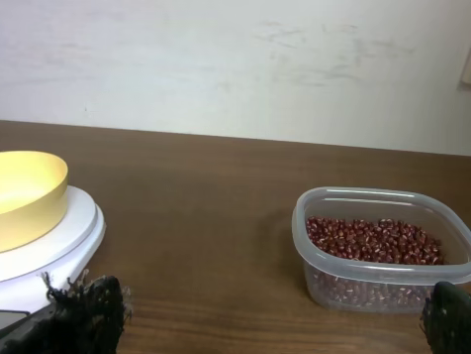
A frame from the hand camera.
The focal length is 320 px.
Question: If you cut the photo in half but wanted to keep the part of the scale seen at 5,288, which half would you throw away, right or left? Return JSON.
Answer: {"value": "right"}

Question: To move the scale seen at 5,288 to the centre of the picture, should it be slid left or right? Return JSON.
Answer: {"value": "right"}

